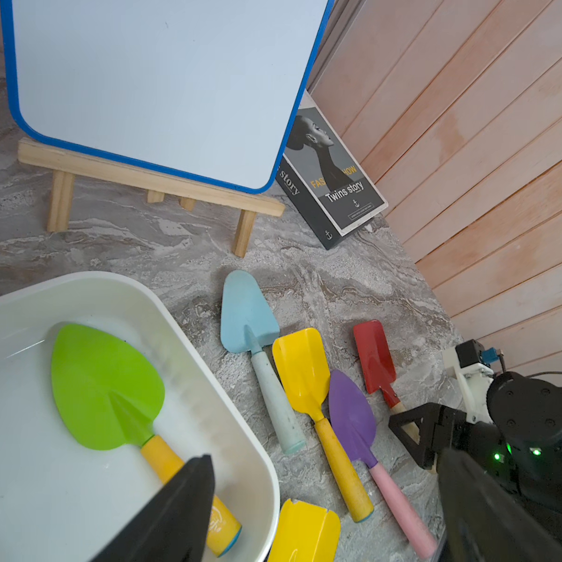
Compared with the yellow handle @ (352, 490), is the light blue shovel @ (249, 326) further right or left in the photo?
Answer: left
What 3D move in camera directions (left/right, up/down, forward/back) takes the red shovel @ (377, 364) to the position of the yellow handle @ (352, 490)? (Unit: centimetres) Use signs: + is right and down and forward.
Answer: -4.5, 10.0, -11.3
quick one: in the image, would the light blue shovel @ (249, 326) go down or up to get to the yellow handle?
Answer: down
